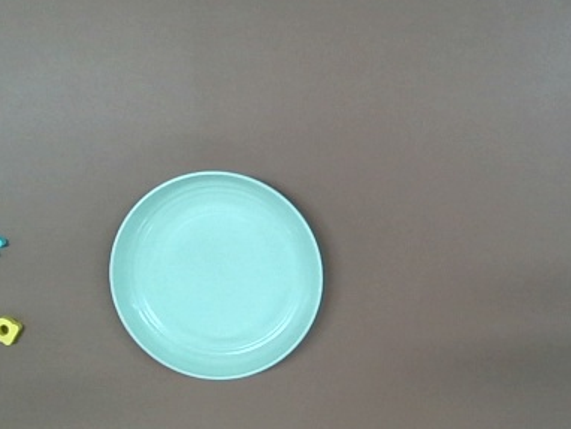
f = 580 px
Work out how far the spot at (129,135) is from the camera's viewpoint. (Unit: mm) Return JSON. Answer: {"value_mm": 557}
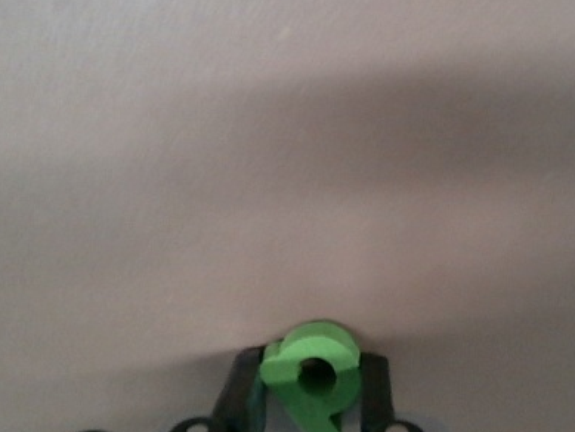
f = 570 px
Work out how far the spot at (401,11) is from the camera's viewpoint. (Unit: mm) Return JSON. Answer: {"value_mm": 134}
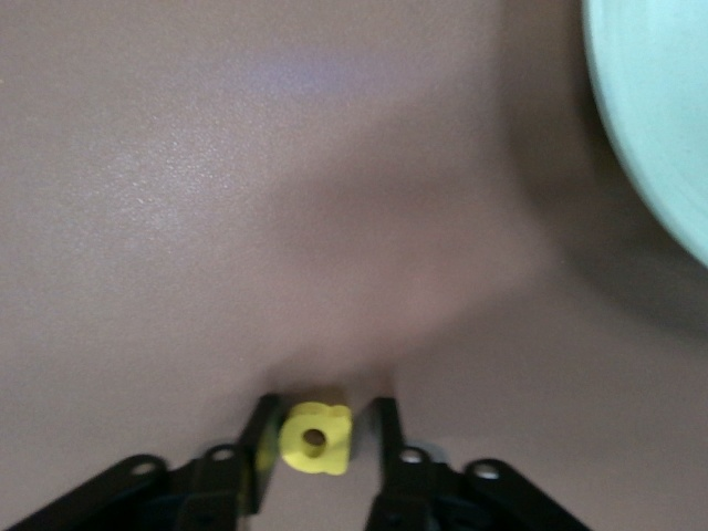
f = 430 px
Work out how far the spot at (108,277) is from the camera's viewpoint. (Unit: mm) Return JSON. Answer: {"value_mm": 149}
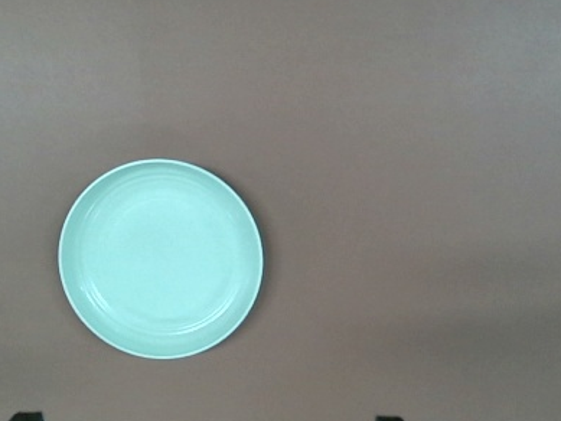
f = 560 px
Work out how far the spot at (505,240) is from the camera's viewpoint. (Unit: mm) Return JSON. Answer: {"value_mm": 572}
